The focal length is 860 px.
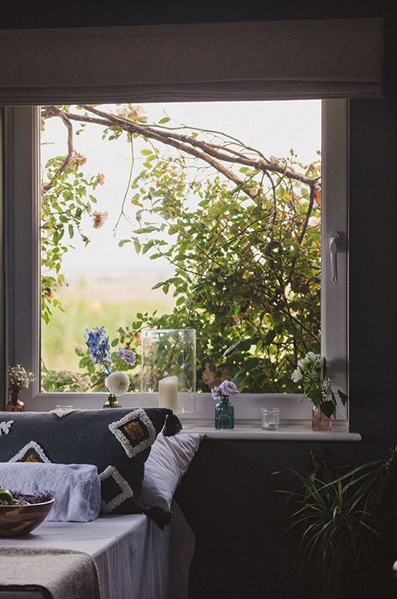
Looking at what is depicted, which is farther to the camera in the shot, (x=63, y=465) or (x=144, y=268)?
(x=144, y=268)

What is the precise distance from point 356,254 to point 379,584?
1296 mm

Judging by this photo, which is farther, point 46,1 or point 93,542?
point 46,1

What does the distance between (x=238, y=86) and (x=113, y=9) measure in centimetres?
65

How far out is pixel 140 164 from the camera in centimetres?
375

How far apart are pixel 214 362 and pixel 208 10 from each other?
148cm

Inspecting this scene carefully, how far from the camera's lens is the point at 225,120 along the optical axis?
371 centimetres

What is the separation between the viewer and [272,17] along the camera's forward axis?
3555mm

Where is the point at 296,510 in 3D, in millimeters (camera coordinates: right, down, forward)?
(390, 842, 3430)

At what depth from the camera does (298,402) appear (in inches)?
142

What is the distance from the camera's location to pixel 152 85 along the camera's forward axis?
138 inches

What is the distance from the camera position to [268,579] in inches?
136

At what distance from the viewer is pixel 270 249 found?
3688mm

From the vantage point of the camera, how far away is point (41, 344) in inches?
149

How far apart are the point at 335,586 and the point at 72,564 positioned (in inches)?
49.1

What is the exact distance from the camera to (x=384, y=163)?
137 inches

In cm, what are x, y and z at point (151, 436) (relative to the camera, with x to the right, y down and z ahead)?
(-16, 48, 301)

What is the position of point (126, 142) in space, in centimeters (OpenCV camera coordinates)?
(-32, -69, 376)

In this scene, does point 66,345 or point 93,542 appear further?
point 66,345

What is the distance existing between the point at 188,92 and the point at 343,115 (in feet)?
2.14

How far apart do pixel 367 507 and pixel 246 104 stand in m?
1.74
